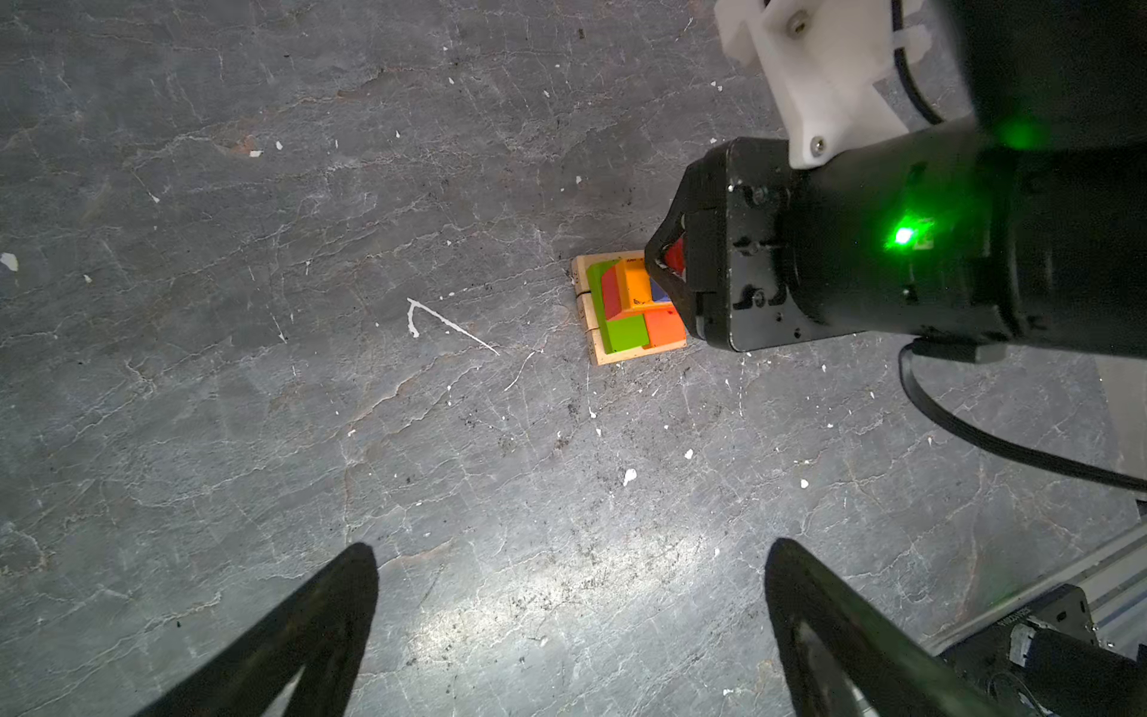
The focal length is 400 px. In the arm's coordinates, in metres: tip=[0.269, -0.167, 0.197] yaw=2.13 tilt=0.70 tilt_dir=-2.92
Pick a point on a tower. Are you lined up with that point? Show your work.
Tower: at (626, 311)
Where the gripper would land if it went straight down: (494, 475)
Error right in the picture ≈ 0.069 m
Error up in the picture ≈ 0.094 m
Picture right, in the arm's axes = (cos(yaw), sin(yaw)) = (cos(2.13), sin(2.13)) = (-0.531, 0.848)
Picture up, in the arm's axes = (-sin(yaw), cos(yaw)) = (-0.848, -0.531)
Move = error right × picture right + error up × picture up = 0.069 × (-0.531, 0.848) + 0.094 × (-0.848, -0.531) = (-0.116, 0.009) m
Goal = tip + move = (0.269, -0.167) + (-0.116, 0.009) = (0.153, -0.158) m
Length of the move = √((-0.116)² + 0.009²) = 0.116 m
Lined up (within 0.02 m)? 0.116 ≥ 0.02, so no
